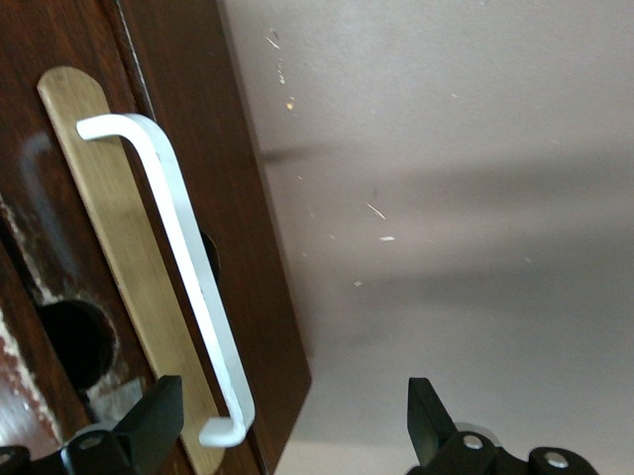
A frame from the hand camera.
**Question:** Which one's further back, the brass plate at 119,267 or the point at 535,108?
Options: the point at 535,108 | the brass plate at 119,267
**Answer:** the point at 535,108

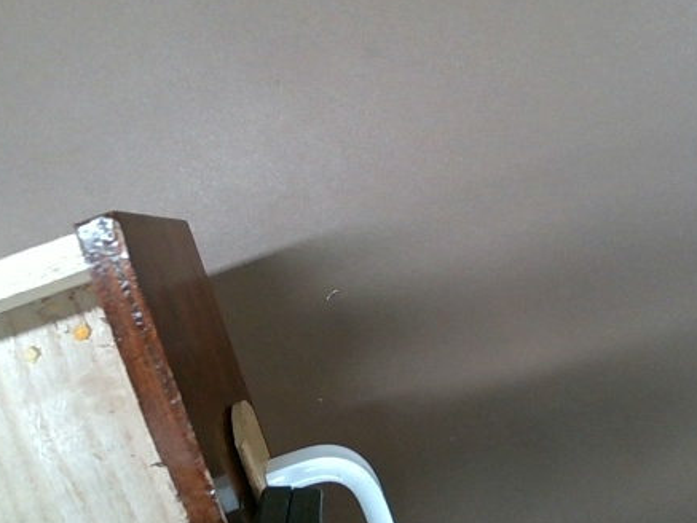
**Question:** Which one's further back, the point at 458,412 or the white handle at 354,485?
Options: the white handle at 354,485 | the point at 458,412
**Answer:** the point at 458,412

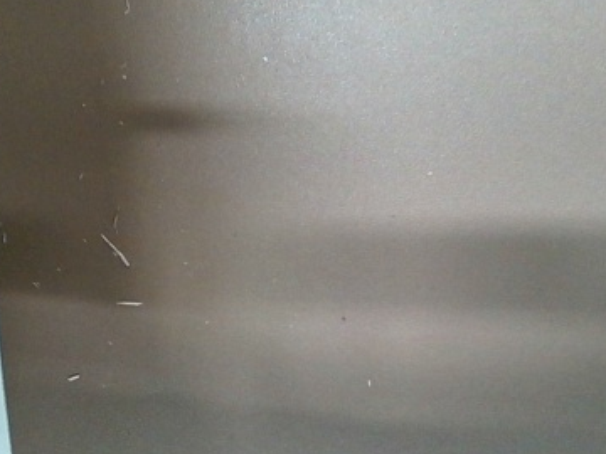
**Question:** Which one's further back, the point at 39,446 or the point at 451,293?
Options: the point at 451,293 | the point at 39,446
**Answer:** the point at 39,446

